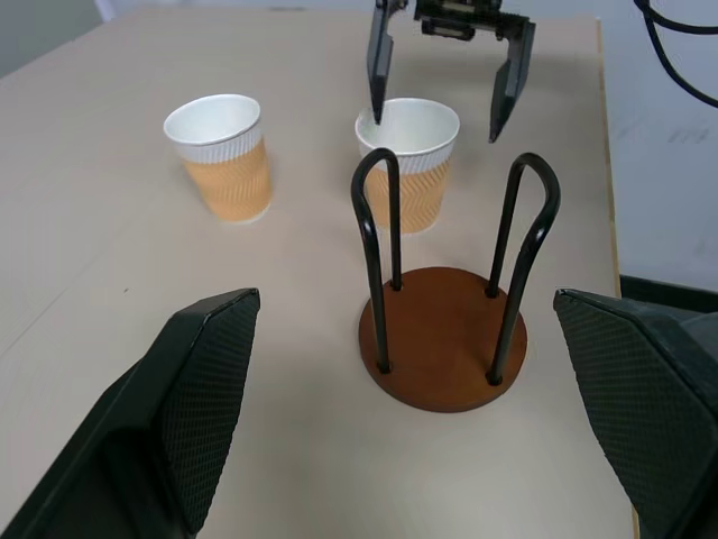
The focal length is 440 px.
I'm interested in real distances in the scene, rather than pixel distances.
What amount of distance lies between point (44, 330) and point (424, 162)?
296 mm

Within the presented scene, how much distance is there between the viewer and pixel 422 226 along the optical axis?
34.8 centimetres

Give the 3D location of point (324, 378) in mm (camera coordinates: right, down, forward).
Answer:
(-21, 66, 271)

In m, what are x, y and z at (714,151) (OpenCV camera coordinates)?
(0.562, -0.192, 0.692)

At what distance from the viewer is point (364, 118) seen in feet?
1.074

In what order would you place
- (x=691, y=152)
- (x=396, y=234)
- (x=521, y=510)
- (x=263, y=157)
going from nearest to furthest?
(x=521, y=510), (x=396, y=234), (x=263, y=157), (x=691, y=152)

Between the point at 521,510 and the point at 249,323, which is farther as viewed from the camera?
the point at 521,510

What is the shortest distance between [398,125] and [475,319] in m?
0.164

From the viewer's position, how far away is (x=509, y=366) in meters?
0.259

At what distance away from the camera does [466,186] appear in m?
0.382

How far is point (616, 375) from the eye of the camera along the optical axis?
0.261 feet

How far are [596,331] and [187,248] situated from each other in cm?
33.4

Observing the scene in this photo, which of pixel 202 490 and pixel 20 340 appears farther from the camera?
pixel 20 340

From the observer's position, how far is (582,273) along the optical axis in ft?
1.007

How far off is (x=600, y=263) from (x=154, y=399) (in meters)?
0.321

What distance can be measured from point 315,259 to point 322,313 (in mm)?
52

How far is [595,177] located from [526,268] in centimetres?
24.0

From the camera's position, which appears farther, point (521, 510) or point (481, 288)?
point (481, 288)

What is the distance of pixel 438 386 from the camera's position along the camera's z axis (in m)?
0.255

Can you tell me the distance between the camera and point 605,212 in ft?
1.128

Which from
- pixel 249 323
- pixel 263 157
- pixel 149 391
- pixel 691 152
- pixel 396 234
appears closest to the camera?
pixel 149 391

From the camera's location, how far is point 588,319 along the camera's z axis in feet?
0.292

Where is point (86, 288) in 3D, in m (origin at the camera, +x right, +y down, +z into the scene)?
(-0.213, 0.013, 0.342)
